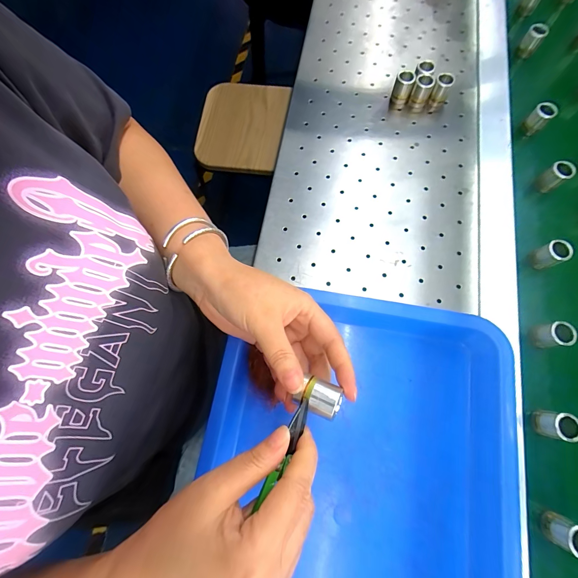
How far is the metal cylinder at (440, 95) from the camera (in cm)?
38.1
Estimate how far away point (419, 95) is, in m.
0.374
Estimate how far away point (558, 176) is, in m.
0.338
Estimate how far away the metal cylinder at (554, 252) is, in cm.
31.9
